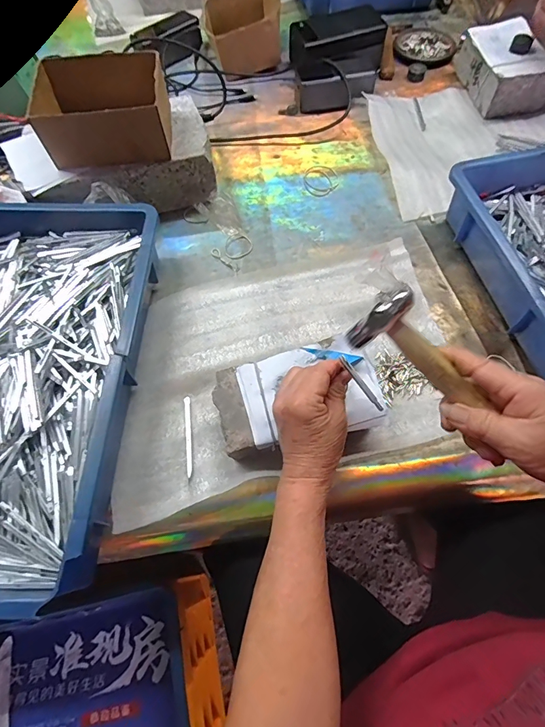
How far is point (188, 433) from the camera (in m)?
0.428
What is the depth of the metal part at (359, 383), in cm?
34.1
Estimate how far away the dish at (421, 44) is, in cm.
75.6
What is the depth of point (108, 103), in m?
0.464
